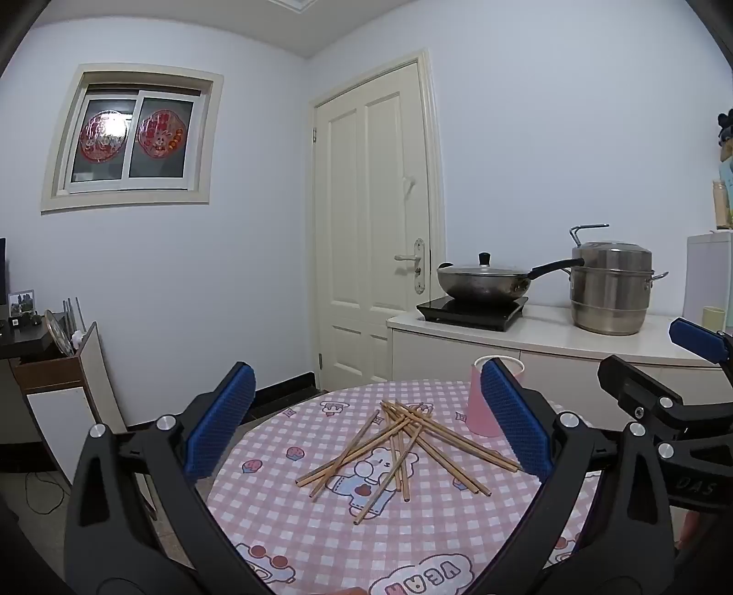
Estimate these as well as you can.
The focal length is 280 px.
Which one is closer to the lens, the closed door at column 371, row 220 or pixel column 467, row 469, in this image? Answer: Pixel column 467, row 469 is the nearer one.
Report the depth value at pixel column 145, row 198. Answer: It's about 1.08 m away.
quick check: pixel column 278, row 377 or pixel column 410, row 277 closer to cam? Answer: Pixel column 410, row 277 is closer.
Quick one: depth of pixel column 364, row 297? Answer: Its depth is about 1.57 m.
